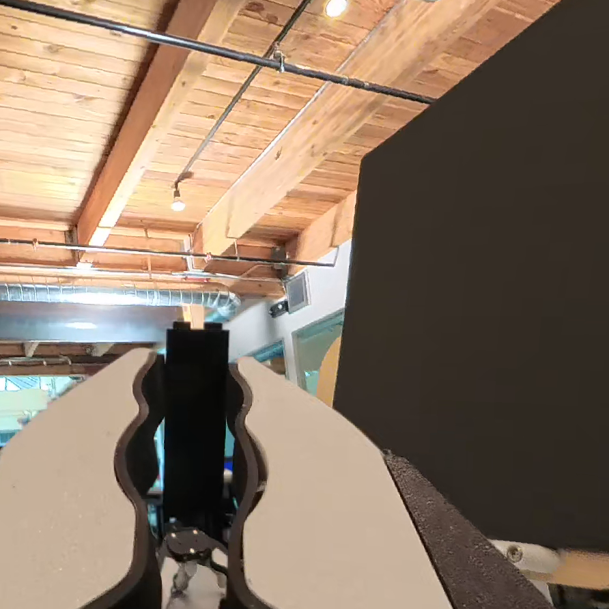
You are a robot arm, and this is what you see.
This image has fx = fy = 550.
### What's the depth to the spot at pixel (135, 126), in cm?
approx. 384.9cm

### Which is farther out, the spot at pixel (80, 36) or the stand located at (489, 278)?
the spot at pixel (80, 36)

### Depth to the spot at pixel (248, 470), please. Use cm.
approx. 9.0cm

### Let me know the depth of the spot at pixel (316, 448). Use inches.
approx. 3.7in

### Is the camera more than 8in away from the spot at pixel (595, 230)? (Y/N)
Y

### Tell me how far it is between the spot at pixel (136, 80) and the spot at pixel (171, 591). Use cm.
approx. 366.8cm

